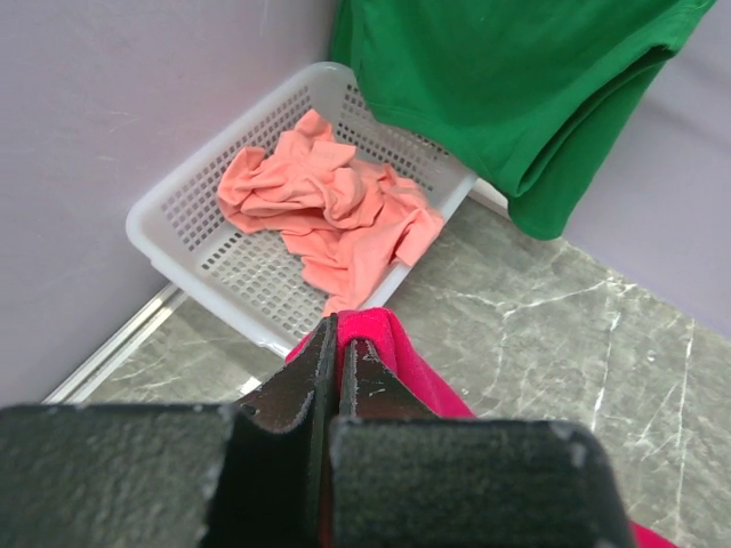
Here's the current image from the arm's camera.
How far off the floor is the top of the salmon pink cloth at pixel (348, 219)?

126 millimeters

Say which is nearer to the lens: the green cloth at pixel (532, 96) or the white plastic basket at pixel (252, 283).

the green cloth

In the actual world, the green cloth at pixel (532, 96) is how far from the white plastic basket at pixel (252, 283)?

361 millimeters

